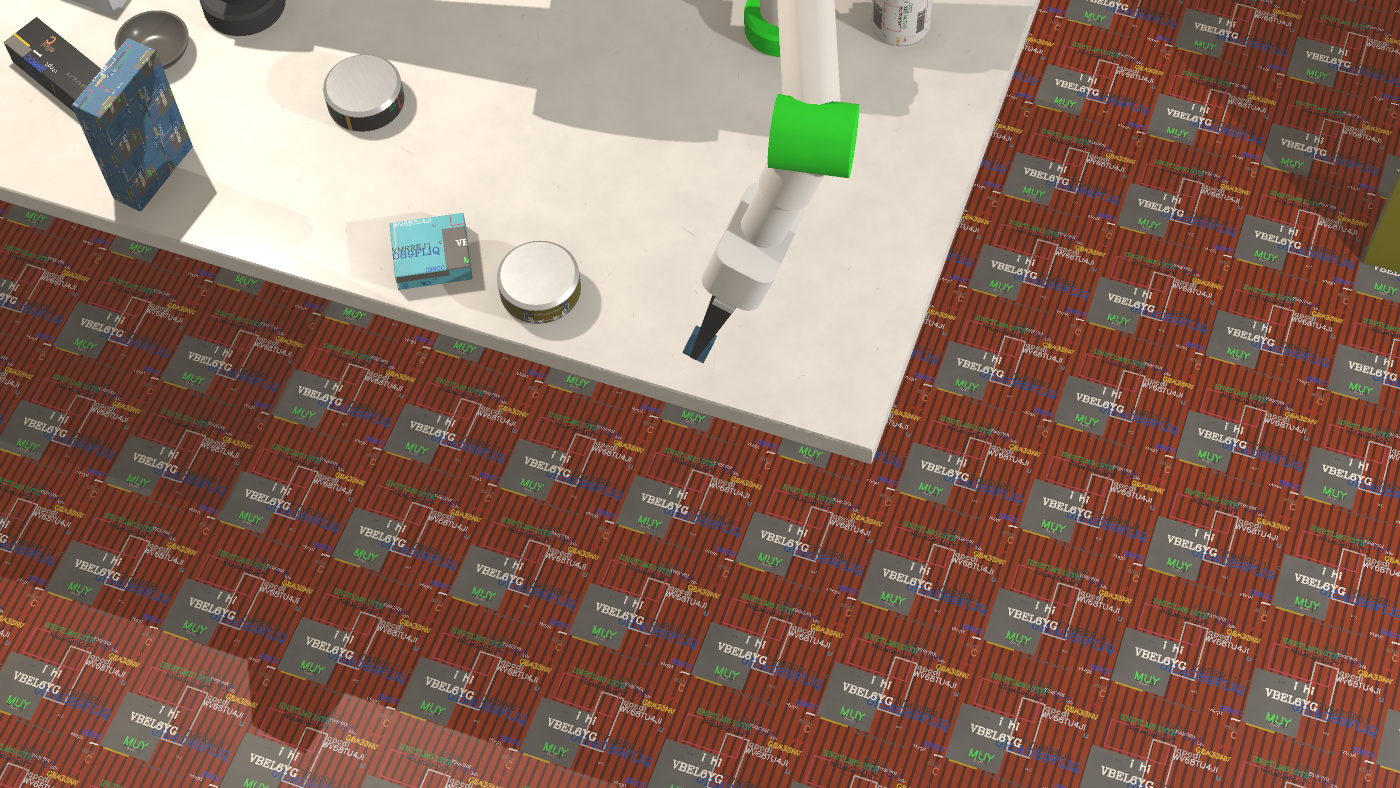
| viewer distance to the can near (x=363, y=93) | 241 cm. |
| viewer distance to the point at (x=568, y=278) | 229 cm. |
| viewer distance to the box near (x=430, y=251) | 232 cm. |
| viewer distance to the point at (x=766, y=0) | 241 cm. |
